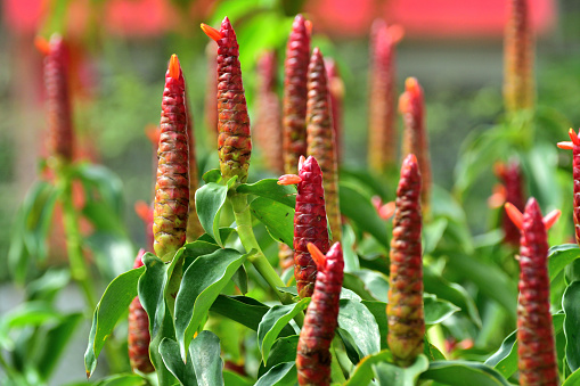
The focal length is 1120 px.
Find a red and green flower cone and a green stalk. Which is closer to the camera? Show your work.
Red and green flower cone: at (407, 270), depth ≈ 70.0 cm
Green stalk: at (80, 261), depth ≈ 137.0 cm
Compare the depths: 70.0 < 137.0
Answer: red and green flower cone
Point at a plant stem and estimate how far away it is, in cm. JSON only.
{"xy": [259, 253], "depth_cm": 79.6}
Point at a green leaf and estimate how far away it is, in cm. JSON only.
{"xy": [203, 290], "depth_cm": 73.8}
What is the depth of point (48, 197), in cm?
138.0
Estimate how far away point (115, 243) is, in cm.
135.7
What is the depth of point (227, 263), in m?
0.761
